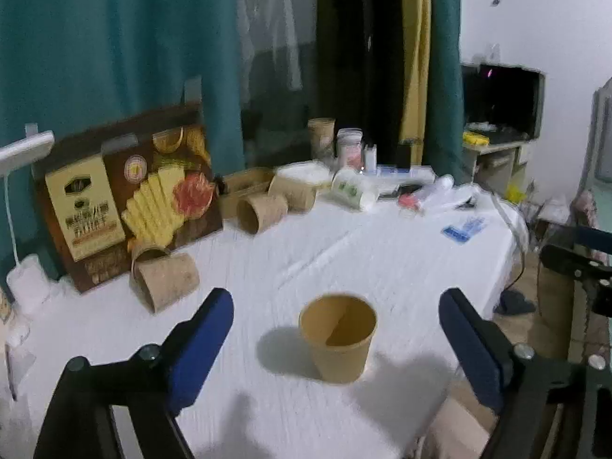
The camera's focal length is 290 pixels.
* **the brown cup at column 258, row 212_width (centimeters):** 7
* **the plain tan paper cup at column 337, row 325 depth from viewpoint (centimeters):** 29
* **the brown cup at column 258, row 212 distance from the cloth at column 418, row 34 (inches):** 36
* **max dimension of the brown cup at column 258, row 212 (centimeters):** 10
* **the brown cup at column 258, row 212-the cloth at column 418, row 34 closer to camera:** brown cup
